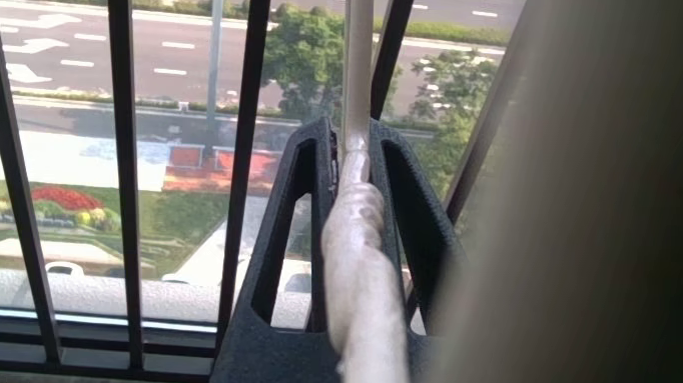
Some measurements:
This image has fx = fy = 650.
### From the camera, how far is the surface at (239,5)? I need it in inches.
20.0 in.

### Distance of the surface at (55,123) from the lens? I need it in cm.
58.2 cm.

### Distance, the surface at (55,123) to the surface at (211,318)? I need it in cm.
34.9 cm.

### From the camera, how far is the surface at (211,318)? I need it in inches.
32.7 in.

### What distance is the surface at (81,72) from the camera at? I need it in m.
0.546 m.

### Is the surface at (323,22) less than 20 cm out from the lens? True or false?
False.

